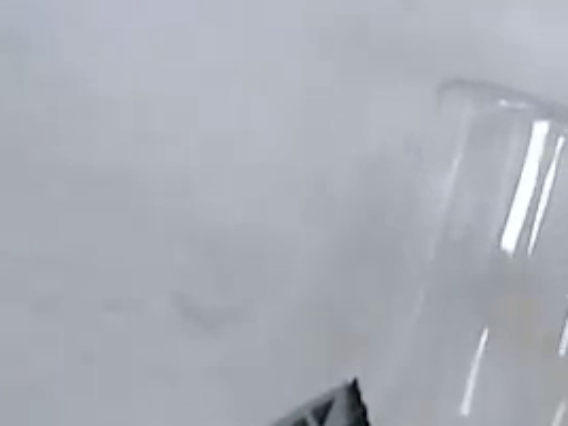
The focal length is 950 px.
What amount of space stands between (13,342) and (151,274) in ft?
0.098

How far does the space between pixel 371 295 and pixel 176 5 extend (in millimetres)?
62

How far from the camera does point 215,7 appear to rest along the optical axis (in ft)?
0.577

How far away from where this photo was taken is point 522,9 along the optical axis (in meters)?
0.160

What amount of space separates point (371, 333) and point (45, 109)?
0.072 m

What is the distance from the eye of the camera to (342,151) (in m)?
0.171

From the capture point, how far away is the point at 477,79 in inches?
6.41

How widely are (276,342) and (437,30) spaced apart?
6.3cm

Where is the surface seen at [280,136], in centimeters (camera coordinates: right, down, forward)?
(0.0, -1.4, 17.4)

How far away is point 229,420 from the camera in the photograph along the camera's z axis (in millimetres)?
178

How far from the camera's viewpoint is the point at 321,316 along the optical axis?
173 mm

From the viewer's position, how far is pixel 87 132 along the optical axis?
0.183 m

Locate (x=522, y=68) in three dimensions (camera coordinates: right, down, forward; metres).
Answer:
(0.041, -0.025, 0.161)

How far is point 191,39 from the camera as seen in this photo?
0.581ft

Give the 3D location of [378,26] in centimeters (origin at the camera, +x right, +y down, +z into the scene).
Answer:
(1.6, -3.3, 16.8)

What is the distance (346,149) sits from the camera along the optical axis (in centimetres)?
17.0

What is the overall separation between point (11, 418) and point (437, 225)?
89 mm
